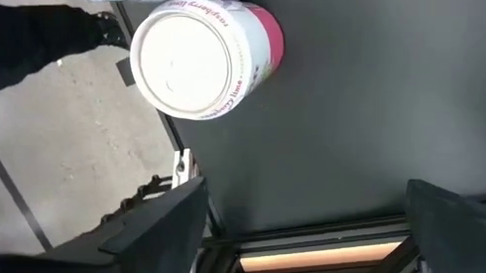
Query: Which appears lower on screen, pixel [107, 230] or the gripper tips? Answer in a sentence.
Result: Pixel [107, 230] is lower in the photo.
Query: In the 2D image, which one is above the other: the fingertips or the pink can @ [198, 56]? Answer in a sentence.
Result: In the 2D image, the pink can @ [198, 56] is above the fingertips.
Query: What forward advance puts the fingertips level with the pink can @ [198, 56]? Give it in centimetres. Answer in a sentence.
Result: The forward distance from the fingertips along the approach axis to the pink can @ [198, 56] is 7.0 centimetres.
